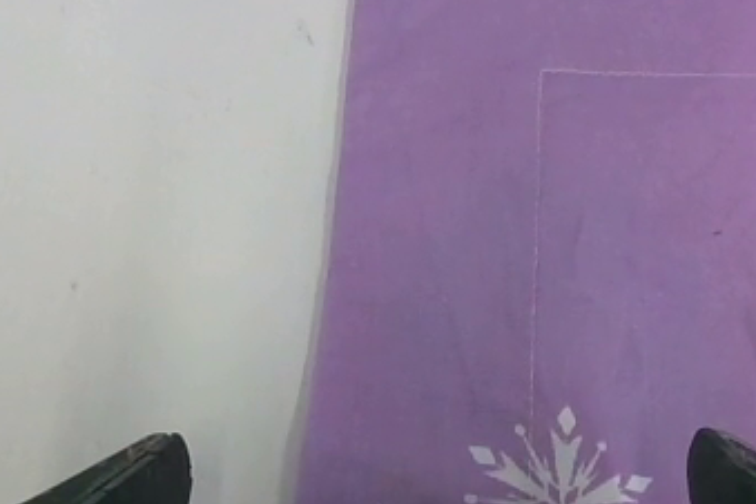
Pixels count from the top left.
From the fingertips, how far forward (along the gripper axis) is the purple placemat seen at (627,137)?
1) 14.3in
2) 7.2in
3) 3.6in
3
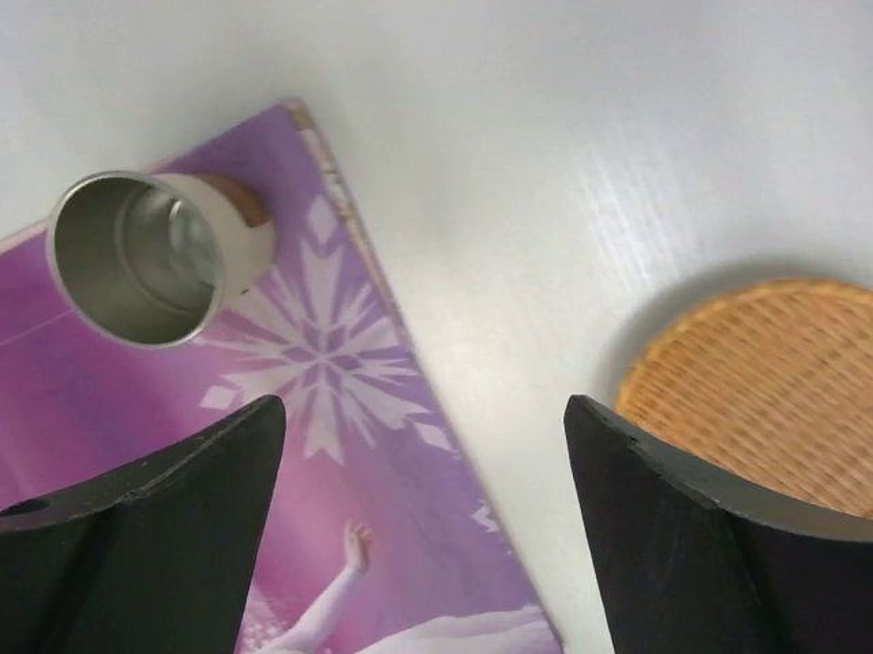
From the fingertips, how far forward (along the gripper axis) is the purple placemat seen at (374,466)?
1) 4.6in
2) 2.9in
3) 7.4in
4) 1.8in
2
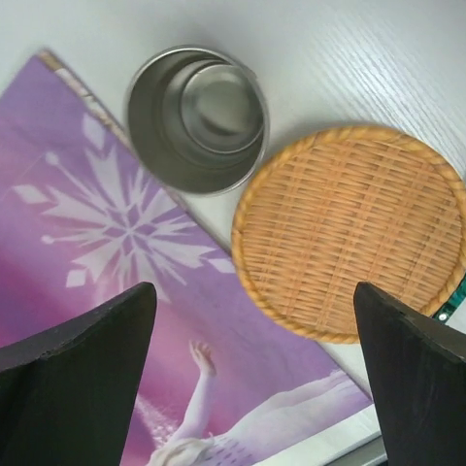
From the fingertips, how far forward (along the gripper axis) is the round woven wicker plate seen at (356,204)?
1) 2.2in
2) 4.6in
2
